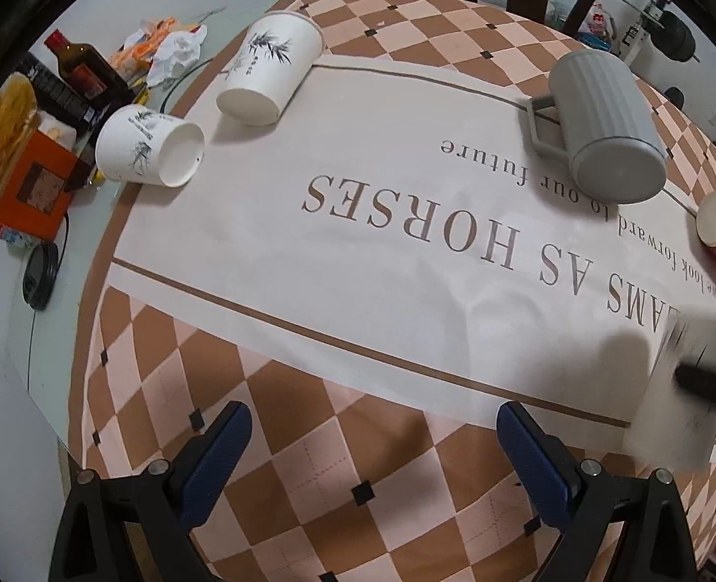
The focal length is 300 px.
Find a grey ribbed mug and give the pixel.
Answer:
[606, 124]

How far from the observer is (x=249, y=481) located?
15.5cm

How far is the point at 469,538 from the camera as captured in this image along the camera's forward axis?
0.432 ft

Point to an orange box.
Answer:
(35, 188)

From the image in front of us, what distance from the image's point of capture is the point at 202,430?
16.5cm

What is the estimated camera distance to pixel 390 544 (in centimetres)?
13.7

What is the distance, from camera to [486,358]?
156 mm

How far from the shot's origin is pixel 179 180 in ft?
0.65

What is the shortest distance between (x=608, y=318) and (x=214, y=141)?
327 millimetres

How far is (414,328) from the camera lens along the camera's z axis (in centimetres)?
16.4

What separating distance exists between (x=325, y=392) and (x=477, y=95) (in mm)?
248

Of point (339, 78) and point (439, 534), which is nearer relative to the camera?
point (439, 534)

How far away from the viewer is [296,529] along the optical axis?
5.70 inches

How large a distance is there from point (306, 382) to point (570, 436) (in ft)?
0.55

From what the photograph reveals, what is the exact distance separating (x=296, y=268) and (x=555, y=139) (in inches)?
8.68

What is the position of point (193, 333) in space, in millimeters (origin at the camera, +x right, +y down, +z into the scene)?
(-110, 26, 179)

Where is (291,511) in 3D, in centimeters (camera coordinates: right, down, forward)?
(-4.4, 13.6, 14.8)

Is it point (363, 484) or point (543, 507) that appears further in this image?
point (363, 484)

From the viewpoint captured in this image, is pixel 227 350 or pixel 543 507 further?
pixel 227 350

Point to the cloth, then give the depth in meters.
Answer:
(419, 237), 0.174 meters
